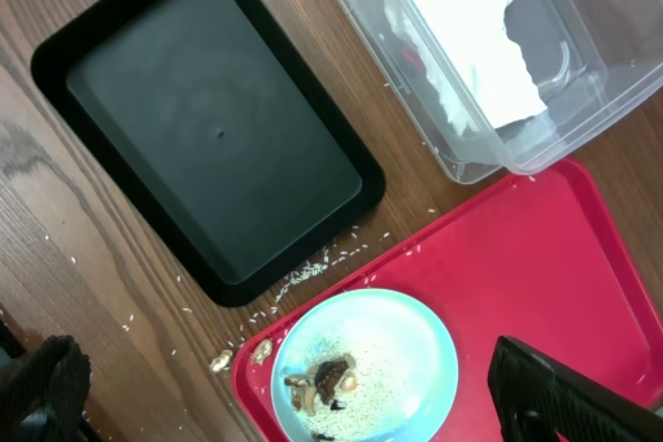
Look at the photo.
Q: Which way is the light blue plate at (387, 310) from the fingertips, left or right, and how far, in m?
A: right 0.098
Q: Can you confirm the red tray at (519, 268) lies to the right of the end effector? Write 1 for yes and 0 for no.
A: 1
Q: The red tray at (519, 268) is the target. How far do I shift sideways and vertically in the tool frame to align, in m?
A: right 0.239; down 0.174
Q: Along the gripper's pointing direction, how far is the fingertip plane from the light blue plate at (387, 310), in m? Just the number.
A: 0.262
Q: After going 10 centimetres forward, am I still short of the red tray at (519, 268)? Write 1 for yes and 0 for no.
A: 1
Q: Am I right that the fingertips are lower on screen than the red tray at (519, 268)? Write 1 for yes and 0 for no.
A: 1
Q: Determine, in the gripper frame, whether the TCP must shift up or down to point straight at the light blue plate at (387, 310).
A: down
